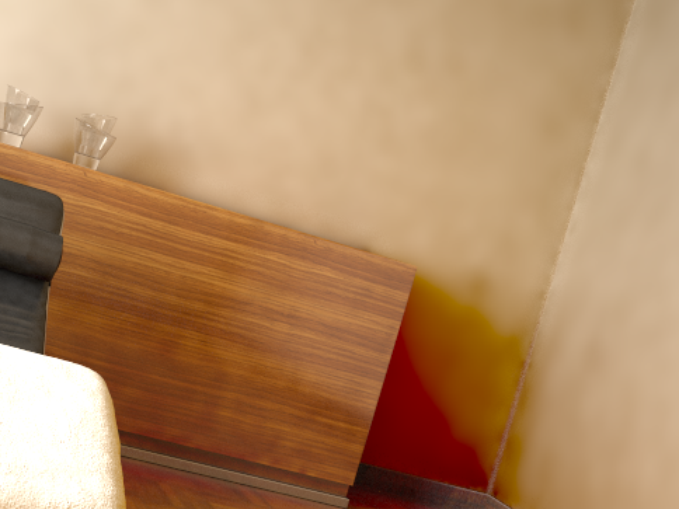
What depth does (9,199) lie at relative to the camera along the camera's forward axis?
3357mm

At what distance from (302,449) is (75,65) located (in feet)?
5.21

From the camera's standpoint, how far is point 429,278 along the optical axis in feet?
16.2

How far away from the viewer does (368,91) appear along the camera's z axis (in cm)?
478

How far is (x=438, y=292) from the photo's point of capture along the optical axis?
497 centimetres

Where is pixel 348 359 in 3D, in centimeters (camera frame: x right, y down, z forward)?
(3, 37, 439)

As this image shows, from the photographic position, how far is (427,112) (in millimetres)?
4871

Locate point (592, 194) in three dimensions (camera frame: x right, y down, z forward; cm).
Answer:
(100, -24, 504)

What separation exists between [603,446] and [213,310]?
1484mm

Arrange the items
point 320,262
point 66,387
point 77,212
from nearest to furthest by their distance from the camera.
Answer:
point 66,387
point 77,212
point 320,262

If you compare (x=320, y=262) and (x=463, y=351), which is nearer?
(x=320, y=262)

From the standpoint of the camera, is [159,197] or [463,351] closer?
[159,197]

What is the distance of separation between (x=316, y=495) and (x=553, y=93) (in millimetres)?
1879

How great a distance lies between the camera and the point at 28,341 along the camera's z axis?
3.09 m

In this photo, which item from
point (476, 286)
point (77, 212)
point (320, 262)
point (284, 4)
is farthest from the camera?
point (476, 286)

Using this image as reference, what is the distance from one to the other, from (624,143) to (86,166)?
2121 millimetres

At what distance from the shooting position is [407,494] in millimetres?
5013

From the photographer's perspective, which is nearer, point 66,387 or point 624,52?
point 66,387

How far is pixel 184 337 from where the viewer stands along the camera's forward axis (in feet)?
13.7

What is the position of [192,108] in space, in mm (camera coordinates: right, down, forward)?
(-543, -541, 4545)

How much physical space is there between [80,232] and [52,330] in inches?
13.2

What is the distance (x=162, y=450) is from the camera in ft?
13.8

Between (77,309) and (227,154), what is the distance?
3.00 ft
